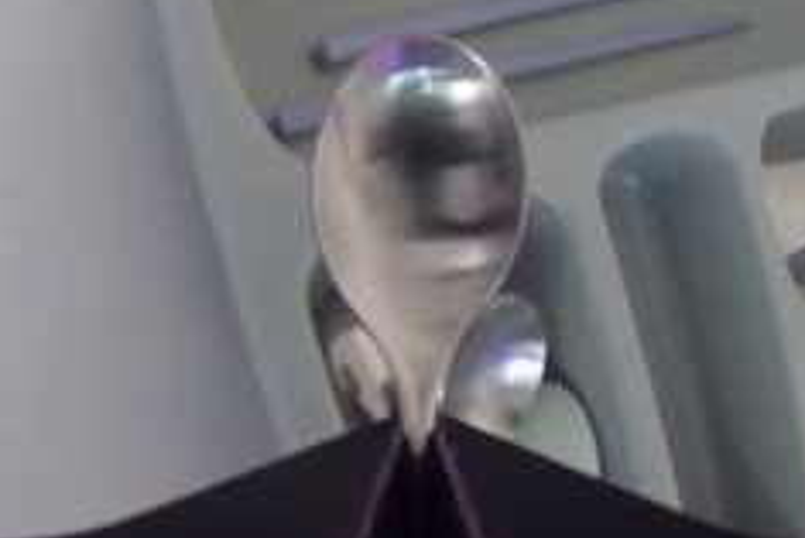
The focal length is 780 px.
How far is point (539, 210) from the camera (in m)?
0.16
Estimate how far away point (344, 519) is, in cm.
6.4
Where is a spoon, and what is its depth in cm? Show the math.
Location: (416, 183)
Edge pixels: (323, 245), (515, 245)
Apparent size = 515 − 323 = 192 px
Physical size ≈ 2.5 cm
Distance = focal length × physical size / apparent size = 780 × 2.5 / 192 = 10.2 cm
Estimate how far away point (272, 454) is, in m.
0.17
